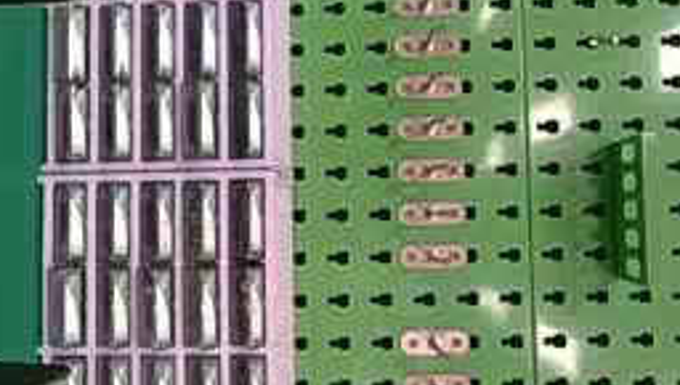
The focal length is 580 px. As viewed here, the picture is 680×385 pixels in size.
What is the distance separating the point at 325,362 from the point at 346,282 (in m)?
0.096

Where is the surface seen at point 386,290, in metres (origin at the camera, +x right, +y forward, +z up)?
(0.054, 0.672, -0.114)

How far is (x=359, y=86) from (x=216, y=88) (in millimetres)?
207

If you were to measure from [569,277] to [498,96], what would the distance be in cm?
22.6

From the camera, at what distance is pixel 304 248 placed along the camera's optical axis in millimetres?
679

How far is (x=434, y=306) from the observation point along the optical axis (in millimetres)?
670

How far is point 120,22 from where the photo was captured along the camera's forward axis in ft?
1.780

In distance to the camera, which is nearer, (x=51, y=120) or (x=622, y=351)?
(x=51, y=120)

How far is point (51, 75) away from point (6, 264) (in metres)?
0.183

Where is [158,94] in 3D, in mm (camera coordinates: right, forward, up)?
(-172, 540, 93)

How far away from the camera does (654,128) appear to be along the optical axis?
668 mm

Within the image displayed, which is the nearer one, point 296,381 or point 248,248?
point 248,248

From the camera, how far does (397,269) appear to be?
67.3 centimetres

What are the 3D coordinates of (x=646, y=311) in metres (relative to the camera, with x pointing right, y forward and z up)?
(0.352, 0.660, -0.137)

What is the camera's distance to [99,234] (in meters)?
0.531

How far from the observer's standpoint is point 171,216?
1.737 ft

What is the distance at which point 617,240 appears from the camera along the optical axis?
646 millimetres

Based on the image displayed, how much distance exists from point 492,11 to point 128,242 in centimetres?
48.4

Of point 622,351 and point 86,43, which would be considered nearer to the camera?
point 86,43

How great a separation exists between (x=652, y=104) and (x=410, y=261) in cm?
33.7

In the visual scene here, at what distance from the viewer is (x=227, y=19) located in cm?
54.0
